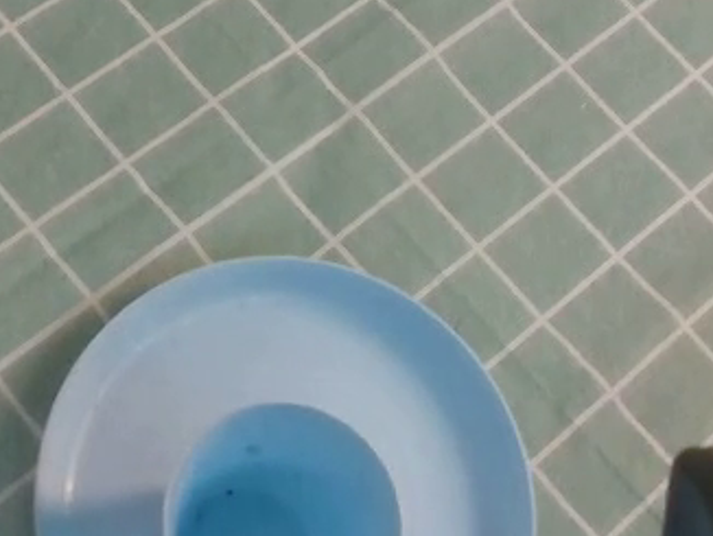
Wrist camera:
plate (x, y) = (460, 416)
